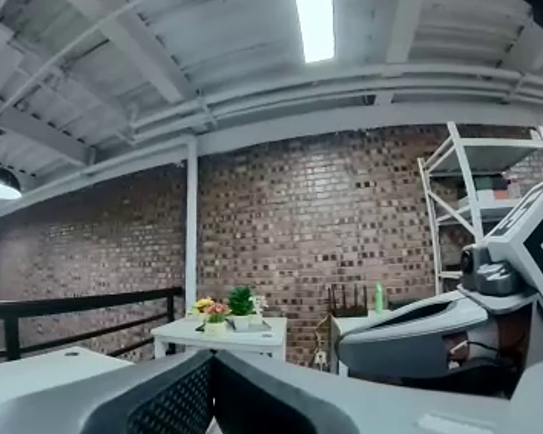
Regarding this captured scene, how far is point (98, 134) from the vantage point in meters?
2.515

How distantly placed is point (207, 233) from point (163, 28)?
73.50 inches

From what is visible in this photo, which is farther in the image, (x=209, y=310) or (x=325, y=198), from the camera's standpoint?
(x=325, y=198)

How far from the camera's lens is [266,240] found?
2106 mm

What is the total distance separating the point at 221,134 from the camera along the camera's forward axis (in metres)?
2.438

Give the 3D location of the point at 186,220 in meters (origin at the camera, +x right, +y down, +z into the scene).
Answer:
(-0.871, 0.023, 2.276)

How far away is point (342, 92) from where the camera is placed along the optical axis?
79.58 inches

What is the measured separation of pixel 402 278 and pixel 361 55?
79.99 inches

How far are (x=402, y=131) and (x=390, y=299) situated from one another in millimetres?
1549

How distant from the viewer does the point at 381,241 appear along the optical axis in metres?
1.969

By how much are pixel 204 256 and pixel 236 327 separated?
100.2 cm

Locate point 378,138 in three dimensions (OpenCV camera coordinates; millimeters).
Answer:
(1026, -742, 2178)

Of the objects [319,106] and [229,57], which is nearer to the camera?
[229,57]

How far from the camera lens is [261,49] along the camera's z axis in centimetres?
187.5

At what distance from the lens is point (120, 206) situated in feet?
8.079

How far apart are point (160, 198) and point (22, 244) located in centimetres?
342.1

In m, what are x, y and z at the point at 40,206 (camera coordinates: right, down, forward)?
(-3.975, -0.298, 2.811)

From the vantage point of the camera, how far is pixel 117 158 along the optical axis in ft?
7.888

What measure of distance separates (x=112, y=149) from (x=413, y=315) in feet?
12.063

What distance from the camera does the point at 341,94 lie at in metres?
2.027

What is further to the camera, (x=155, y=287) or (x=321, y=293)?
(x=155, y=287)
